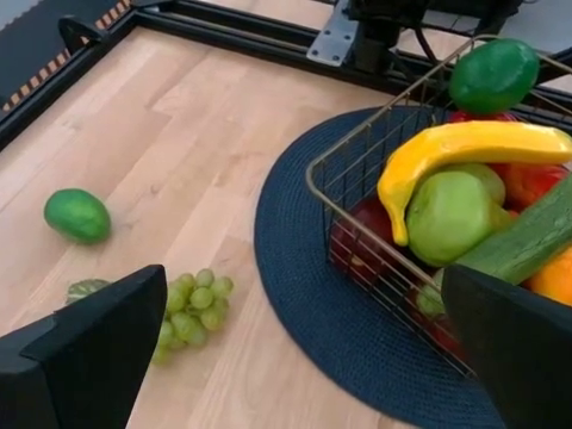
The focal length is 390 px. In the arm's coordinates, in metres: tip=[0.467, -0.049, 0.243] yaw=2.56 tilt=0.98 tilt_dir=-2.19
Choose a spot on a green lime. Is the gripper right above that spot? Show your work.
Green lime: pixel (78, 218)
Going straight down, the gripper lands at: (265, 421)
Error right in the picture ≈ -0.178 m
Error up in the picture ≈ 0.163 m
Picture right, in the arm's axes = (cos(yaw), sin(yaw)) = (cos(2.56), sin(2.56)) = (-0.836, 0.549)
Picture up, in the arm's axes = (-sin(yaw), cos(yaw)) = (-0.549, -0.836)
Move = error right × picture right + error up × picture up = -0.178 × (-0.836, 0.549) + 0.163 × (-0.549, -0.836) = (0.059, -0.234) m
Goal = tip + move = (0.467, -0.049) + (0.059, -0.234) = (0.526, -0.283) m
Distance to move = √(0.059² + (-0.234)²) = 0.241 m
Lined up (within 0.02 m)? 0.241 ≥ 0.02, so no
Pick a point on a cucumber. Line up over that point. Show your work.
Cucumber: pixel (554, 222)
Going straight down, the gripper lands at: (265, 421)
Error right in the picture ≈ 0.184 m
Error up in the picture ≈ 0.098 m
Picture right, in the arm's axes = (cos(yaw), sin(yaw)) = (cos(2.56), sin(2.56)) = (-0.836, 0.549)
Picture up, in the arm's axes = (-sin(yaw), cos(yaw)) = (-0.549, -0.836)
Move = error right × picture right + error up × picture up = 0.184 × (-0.836, 0.549) + 0.098 × (-0.549, -0.836) = (-0.208, 0.019) m
Goal = tip + move = (0.467, -0.049) + (-0.208, 0.019) = (0.259, -0.030) m
Distance to move = √((-0.208)² + 0.019²) = 0.209 m
Already lined up (within 0.02 m)? 0.209 ≥ 0.02, so no
